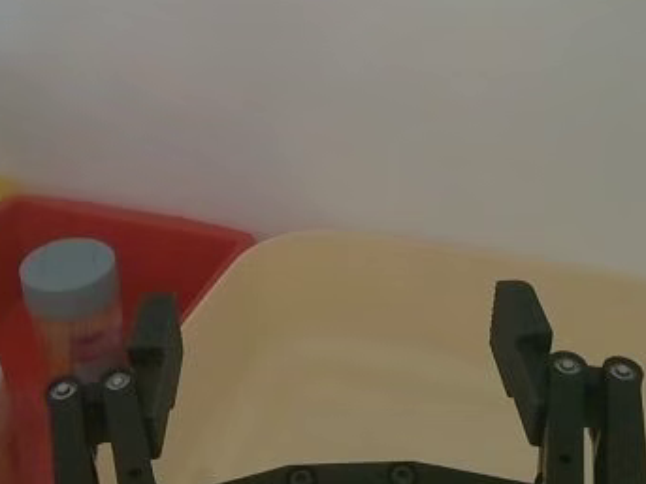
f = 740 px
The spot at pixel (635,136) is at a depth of 378 millimeters.
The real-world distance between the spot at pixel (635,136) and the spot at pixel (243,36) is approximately 219 millimeters.
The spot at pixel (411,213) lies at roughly 444 millimeters from the camera.
